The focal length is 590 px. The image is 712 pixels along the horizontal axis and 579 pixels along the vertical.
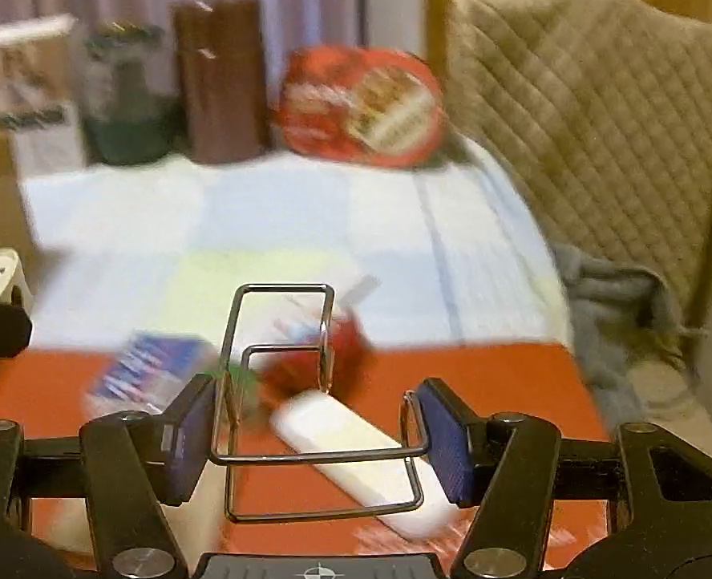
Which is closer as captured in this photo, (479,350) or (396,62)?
(479,350)

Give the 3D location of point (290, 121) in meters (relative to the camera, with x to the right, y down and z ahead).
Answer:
(-0.076, -0.197, 0.680)

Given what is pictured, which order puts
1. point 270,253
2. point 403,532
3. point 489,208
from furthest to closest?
point 489,208, point 270,253, point 403,532

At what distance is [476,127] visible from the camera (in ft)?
2.312

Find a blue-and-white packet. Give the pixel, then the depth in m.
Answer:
[144,370], 0.331 m

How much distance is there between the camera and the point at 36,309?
0.437m

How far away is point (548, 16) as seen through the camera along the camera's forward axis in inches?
25.86

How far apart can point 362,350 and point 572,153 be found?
0.482 metres

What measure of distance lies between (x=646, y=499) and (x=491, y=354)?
333mm

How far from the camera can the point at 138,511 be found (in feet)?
0.220

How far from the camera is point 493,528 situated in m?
0.067

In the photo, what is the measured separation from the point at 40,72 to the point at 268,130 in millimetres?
285

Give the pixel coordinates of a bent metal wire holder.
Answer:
(320,457)

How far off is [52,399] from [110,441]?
319mm

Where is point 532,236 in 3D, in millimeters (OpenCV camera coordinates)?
(169, -48, 553)

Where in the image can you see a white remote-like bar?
(361,472)

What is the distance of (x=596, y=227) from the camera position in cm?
77.8

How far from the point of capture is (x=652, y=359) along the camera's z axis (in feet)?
2.788

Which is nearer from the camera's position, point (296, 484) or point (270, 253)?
point (296, 484)

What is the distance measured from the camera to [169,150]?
69.5 cm

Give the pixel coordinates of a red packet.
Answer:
[345, 349]
